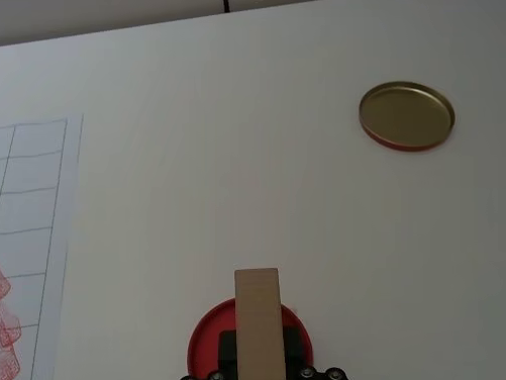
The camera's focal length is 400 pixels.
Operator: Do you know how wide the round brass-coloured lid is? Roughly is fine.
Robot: 7 centimetres
